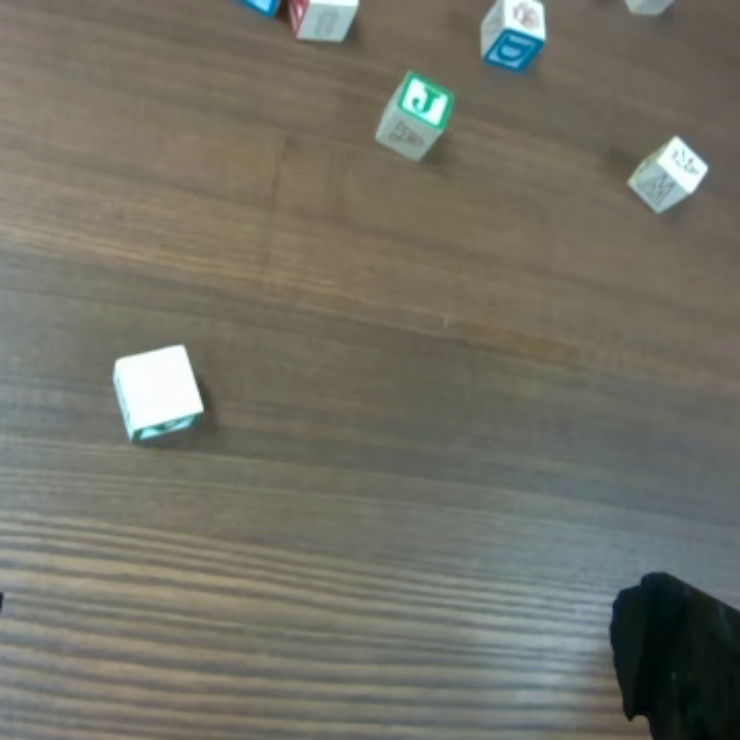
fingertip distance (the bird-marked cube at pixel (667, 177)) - 0.43 meters
